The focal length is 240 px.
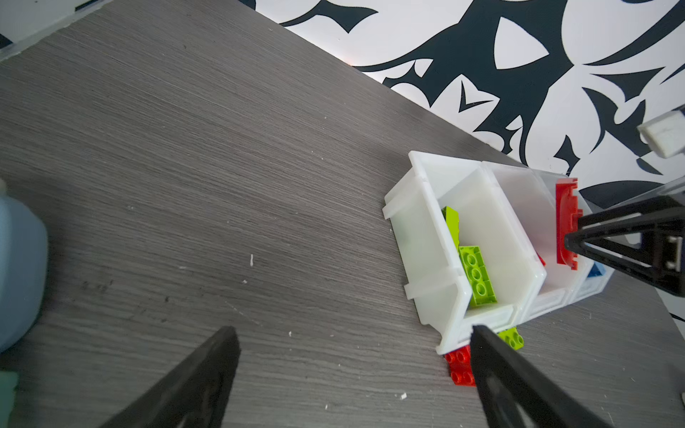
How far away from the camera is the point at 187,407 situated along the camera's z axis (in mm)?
70

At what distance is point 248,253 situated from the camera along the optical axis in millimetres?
217

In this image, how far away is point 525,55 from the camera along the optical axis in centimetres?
44.5

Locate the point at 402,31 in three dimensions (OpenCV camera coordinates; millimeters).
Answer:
(93, -294, 436)

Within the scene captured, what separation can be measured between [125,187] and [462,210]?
14.32 inches

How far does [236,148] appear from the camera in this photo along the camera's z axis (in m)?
0.26

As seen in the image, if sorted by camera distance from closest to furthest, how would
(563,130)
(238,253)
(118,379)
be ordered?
(118,379), (238,253), (563,130)

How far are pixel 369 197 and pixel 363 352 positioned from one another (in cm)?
16.4

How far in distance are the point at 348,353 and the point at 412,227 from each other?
0.13 metres

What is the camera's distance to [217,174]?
0.24m

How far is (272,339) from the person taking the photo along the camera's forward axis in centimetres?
19.4

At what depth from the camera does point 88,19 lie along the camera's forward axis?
0.26 metres

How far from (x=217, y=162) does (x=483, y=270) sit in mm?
322

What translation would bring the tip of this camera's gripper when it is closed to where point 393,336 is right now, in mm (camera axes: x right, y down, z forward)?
(42, 71, 143)

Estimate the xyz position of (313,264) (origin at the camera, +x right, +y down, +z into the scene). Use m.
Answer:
(-0.038, 0.056, 0.238)

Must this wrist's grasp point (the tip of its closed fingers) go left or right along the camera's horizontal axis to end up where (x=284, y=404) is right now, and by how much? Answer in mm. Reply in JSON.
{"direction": "left", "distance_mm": 49}

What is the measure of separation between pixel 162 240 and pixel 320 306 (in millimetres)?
141

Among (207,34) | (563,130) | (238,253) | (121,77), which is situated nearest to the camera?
(238,253)

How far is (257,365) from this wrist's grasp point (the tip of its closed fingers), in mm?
130

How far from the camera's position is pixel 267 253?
224 millimetres

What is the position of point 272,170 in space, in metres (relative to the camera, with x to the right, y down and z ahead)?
(-0.089, -0.035, 0.268)

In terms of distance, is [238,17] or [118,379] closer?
[118,379]

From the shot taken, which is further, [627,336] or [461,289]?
[627,336]

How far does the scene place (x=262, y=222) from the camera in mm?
236

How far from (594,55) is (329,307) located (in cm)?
61.3

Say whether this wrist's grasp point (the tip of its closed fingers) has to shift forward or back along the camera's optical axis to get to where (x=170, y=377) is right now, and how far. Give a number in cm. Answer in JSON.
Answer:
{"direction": "back", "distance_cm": 2.8}
